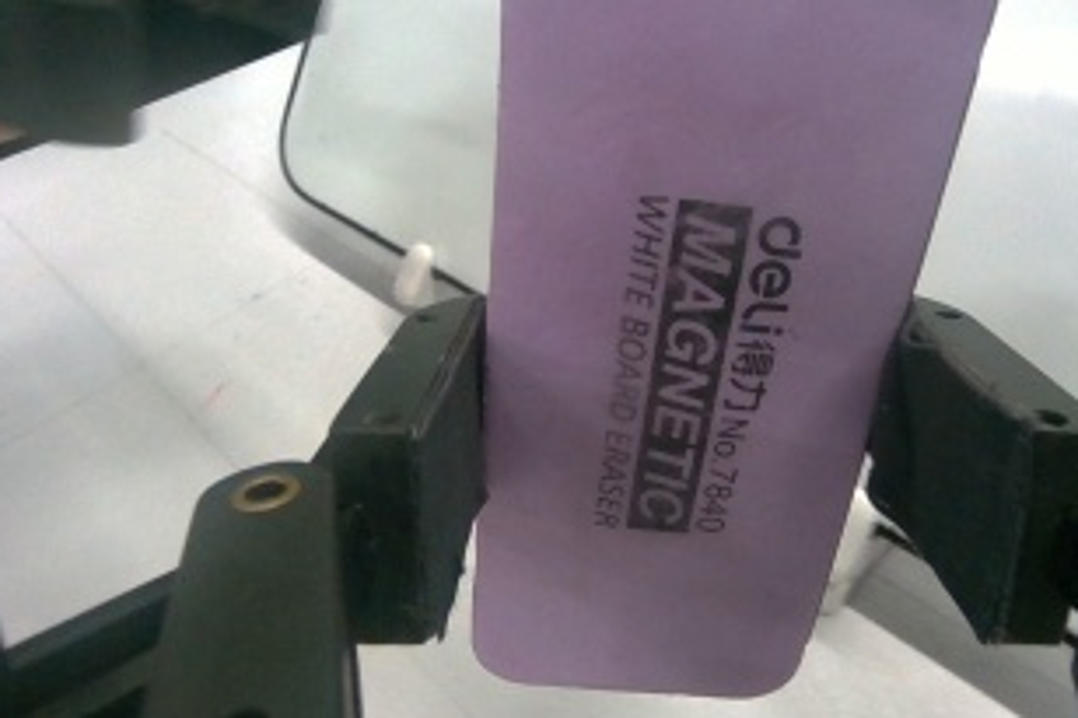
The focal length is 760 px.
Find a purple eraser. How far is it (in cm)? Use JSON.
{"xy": [750, 22], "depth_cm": 8.2}
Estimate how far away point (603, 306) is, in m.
0.09
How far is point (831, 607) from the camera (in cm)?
19.1
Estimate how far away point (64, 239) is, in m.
0.37
